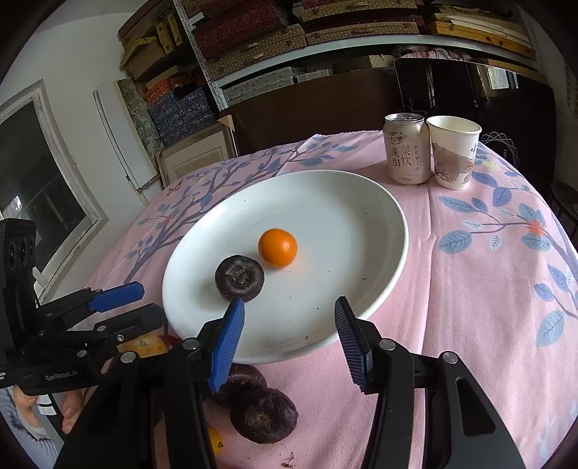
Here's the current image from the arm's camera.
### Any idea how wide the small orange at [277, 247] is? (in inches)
1.4

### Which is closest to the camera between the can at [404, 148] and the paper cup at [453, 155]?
paper cup

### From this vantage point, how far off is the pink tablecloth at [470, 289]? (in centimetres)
13.5

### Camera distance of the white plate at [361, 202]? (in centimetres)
24.3

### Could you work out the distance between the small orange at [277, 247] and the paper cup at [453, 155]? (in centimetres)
23.0

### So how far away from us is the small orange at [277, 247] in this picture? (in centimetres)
20.2

